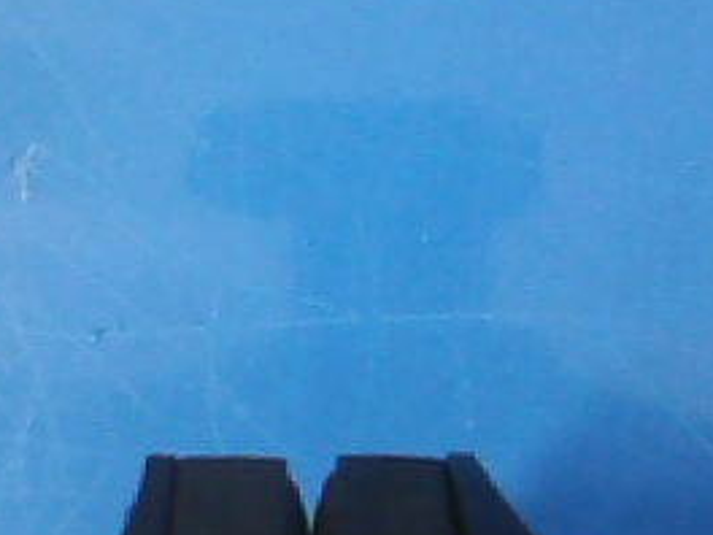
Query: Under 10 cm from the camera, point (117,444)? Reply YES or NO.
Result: NO
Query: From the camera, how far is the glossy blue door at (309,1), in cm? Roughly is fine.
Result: roughly 18 cm
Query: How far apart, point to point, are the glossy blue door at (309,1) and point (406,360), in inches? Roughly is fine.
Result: roughly 2 in
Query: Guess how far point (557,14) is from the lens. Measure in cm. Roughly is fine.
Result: roughly 18 cm
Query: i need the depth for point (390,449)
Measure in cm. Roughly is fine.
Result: roughly 17 cm
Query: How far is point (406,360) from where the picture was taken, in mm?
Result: roughly 174 mm
